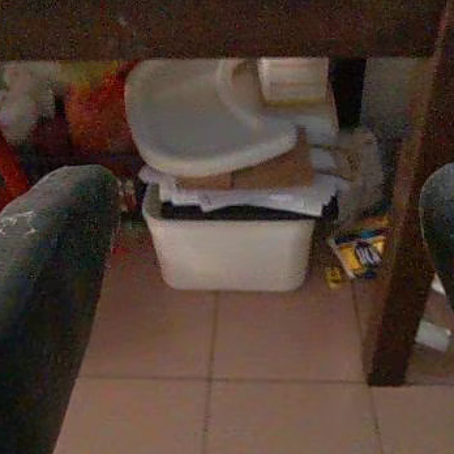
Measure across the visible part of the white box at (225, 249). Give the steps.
Actual size ≈ 30.3 cm
Endpoints: (151, 234), (307, 267)
Size in the image = √((307 − 151)² + (267 − 234)²) = 159 px
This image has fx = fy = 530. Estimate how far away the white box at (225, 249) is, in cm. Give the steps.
Depth = focal length × actual size ÷ size in the image = 530 × 30.3 ÷ 159 = 101.0 cm
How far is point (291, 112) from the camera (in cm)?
105.8
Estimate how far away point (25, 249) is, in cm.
6.7
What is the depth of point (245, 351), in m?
0.964
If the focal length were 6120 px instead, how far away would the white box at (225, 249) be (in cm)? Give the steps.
Depth = focal length × actual size ÷ size in the image = 6120 × 30.3 ÷ 159 = 1166.3 cm
